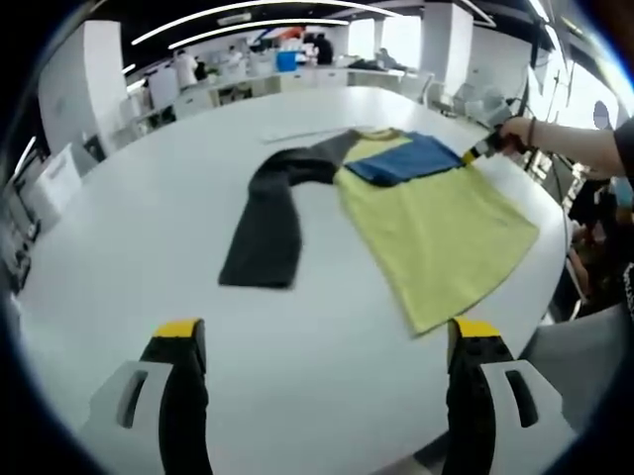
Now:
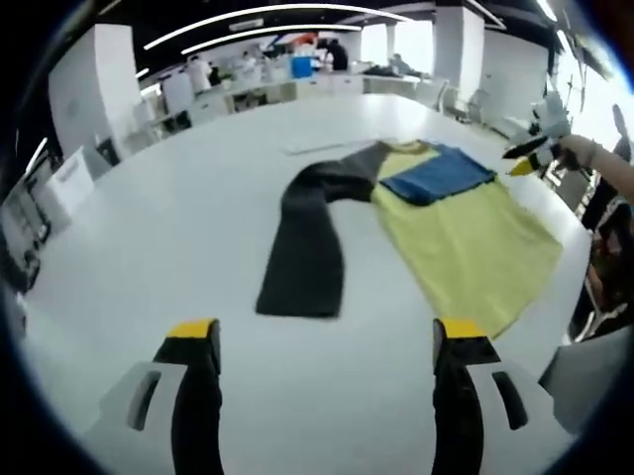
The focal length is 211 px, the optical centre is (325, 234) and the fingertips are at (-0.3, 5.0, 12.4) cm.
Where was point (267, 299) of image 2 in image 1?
[229, 272]
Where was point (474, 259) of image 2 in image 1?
[436, 238]
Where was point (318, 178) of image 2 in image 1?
[285, 163]
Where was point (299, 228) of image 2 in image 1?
[262, 208]
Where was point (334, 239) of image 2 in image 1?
[293, 218]
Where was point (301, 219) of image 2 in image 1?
[265, 200]
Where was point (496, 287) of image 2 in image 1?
[462, 265]
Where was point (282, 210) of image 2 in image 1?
[250, 192]
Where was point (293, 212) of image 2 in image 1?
[259, 193]
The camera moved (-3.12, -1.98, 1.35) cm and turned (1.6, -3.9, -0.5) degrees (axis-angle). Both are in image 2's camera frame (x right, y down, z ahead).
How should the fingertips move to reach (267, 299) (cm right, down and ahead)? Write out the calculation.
In image 1: (229, 272)
Lens distortion: small
Without the rotation = (229, 272) rotated by (-1.6, 3.9, 0.5) degrees = (245, 276)
Disparity in y = 276 - 299 = -23 px
Pixels from centre = 276 - 234 = 42 px
Depth = (focal length * move down - pixels from centre * move ahead) / disparity = (211 * (-1.98) - 42 * 1.35) / (-23) = (-417.78 - 56.7) / (-23) = -474.48 / (-23) = 20.6 cm
Right of the camera ~ -6.0 cm
Down from the camera ~ 6.8 cm
Offset = (right, down, depth) - fingertips = (-6.0, 6.8, 20.6) - (-0.3, 5.0, 12.4) = (-5.7, 1.8, 8.2) cm
Between the fingers? no
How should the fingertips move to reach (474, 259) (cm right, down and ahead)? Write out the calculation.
In image 1: (436, 238)
Lens distortion: too large to triangulate
Depth by eye ~ 22.1 cm
Right of the camera ~ 19.2 cm
Down from the camera ~ 3.3 cm
Offset = (right, down, depth) - fingertips = (19.2, 3.3, 22.1) - (-0.3, 5.0, 12.4) = (19.5, -1.7, 9.7) cm
Between the fingers? no
